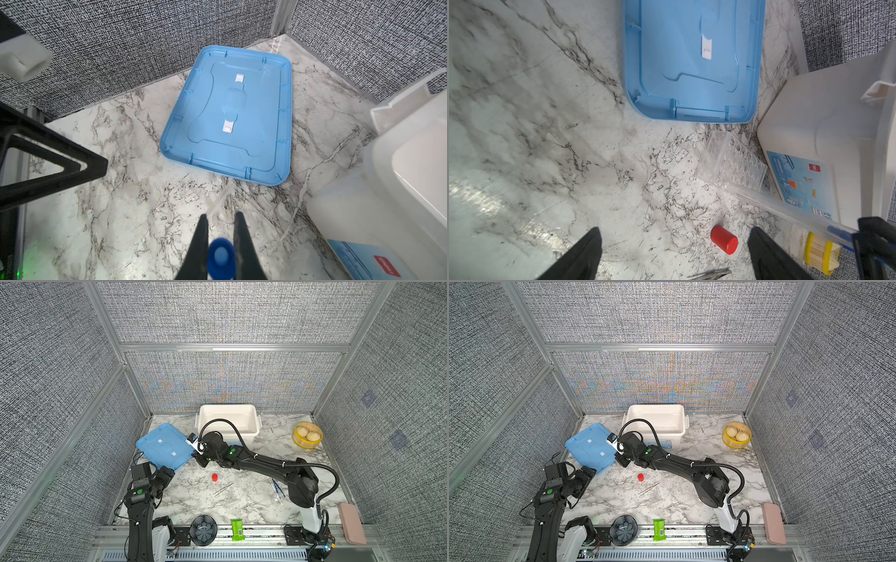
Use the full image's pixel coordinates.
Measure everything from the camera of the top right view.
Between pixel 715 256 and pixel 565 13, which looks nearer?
pixel 565 13

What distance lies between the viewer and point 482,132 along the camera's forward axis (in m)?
0.13

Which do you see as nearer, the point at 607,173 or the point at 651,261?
the point at 607,173

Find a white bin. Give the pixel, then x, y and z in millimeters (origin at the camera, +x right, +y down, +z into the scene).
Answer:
(817,117), at (229, -33, 264)

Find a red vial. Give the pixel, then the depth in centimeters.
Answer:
(725, 239), 27.2 centimeters

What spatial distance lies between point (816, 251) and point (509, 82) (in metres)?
0.87

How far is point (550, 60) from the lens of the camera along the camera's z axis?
14.9cm

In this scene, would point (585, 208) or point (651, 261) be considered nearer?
point (585, 208)

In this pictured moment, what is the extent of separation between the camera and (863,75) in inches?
10.20

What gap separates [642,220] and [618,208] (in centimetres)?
4.0

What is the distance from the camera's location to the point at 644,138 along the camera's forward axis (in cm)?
20.5

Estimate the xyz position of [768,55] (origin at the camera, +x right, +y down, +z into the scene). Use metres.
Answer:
(0.196, -0.162, 0.343)

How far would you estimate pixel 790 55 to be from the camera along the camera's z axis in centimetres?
39.8

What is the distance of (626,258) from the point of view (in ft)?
0.68

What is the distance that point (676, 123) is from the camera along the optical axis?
0.23 m

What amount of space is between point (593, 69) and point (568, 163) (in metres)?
0.09

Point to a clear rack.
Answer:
(731, 163)

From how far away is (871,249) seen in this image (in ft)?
0.41

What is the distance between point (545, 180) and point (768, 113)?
37.9 centimetres

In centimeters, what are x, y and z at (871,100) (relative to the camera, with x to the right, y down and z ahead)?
(25.8, -4.8, 21.6)
